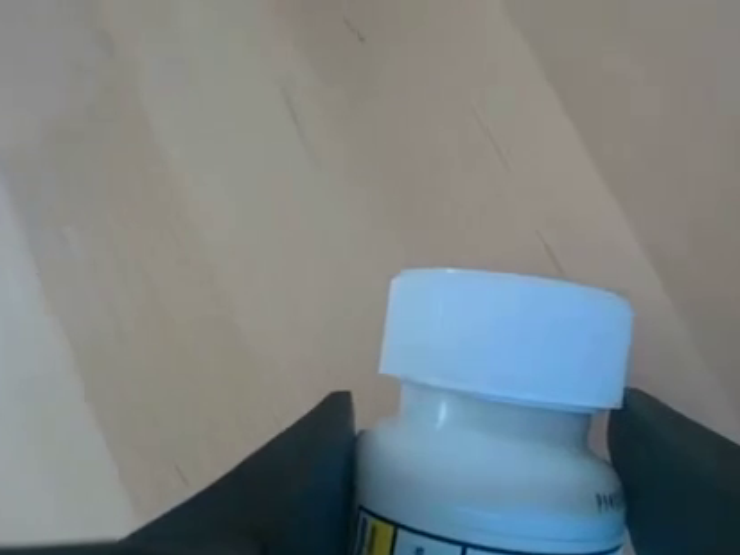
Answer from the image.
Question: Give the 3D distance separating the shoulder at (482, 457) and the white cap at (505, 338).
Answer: They're about 1.8 centimeters apart.

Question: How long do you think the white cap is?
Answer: 4.0 centimeters, roughly.

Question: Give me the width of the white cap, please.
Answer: 1.9 centimeters or so.

